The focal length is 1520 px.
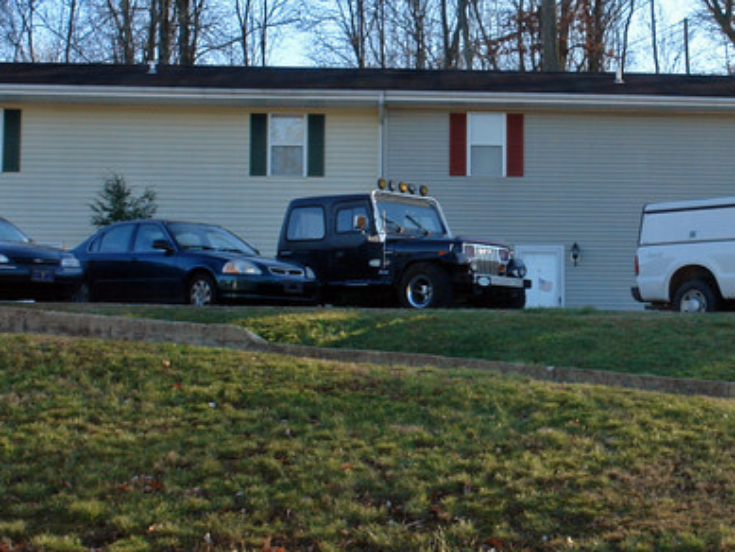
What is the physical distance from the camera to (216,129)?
90.8ft

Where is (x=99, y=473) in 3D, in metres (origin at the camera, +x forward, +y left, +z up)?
(10.03, 1.67, -1.23)

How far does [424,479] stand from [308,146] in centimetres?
1811

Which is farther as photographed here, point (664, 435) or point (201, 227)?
point (201, 227)

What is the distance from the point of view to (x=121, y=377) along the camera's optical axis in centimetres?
1214

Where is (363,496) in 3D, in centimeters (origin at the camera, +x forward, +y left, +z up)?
(974, 0, -137)

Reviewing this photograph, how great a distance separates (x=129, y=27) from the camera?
42.4 meters

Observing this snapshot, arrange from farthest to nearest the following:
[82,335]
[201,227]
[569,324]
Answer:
[201,227]
[569,324]
[82,335]

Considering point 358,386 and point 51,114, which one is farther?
point 51,114

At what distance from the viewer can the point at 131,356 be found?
12.8m

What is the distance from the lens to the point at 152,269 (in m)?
20.9

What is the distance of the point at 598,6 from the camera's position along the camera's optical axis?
44731 millimetres

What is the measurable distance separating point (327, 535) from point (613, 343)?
793 centimetres

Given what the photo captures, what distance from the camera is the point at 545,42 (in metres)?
37.5

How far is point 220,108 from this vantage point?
27699 millimetres

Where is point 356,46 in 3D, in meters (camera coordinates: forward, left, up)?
(49.44, 0.35, 7.50)

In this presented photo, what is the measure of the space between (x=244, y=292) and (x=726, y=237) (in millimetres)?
6459

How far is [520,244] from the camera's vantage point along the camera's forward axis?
90.0 feet

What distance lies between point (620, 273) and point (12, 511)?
19.1m

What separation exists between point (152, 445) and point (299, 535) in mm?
1824

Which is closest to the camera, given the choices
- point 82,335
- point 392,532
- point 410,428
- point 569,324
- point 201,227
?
point 392,532

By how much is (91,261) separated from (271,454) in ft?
37.5

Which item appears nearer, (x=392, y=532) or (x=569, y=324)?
(x=392, y=532)
